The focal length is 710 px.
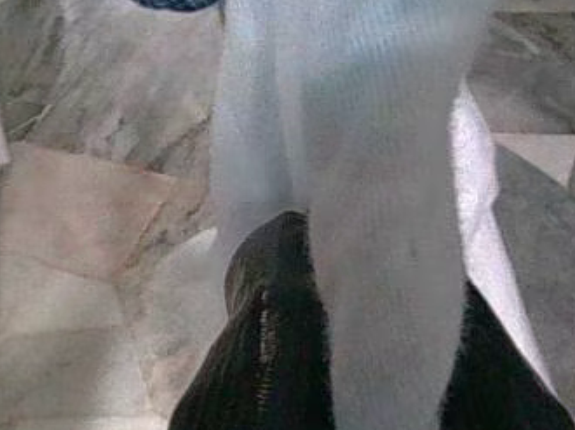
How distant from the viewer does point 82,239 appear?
98.2 centimetres

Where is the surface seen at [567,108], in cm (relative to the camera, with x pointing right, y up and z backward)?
(40.0, 15.1, -101.5)

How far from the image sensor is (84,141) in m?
1.099

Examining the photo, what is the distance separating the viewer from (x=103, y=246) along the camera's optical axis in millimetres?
973

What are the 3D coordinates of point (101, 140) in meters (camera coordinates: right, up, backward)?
(-0.290, 0.116, -1.098)

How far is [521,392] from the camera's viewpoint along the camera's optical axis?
59 millimetres

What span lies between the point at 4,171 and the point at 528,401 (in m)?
1.119

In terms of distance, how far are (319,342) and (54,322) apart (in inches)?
35.70

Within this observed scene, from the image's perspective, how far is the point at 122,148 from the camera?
1080 mm

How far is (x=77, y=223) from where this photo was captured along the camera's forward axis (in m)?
1.001

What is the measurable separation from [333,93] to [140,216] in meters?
0.956

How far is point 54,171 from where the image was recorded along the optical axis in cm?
106.6

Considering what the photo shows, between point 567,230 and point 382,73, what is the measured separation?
0.908 meters

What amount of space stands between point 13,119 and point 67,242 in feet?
0.966

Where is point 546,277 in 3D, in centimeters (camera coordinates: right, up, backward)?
(31.7, -7.8, -86.7)

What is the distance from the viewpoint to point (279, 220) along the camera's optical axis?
3.20 inches

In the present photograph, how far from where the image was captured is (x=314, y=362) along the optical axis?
60 mm
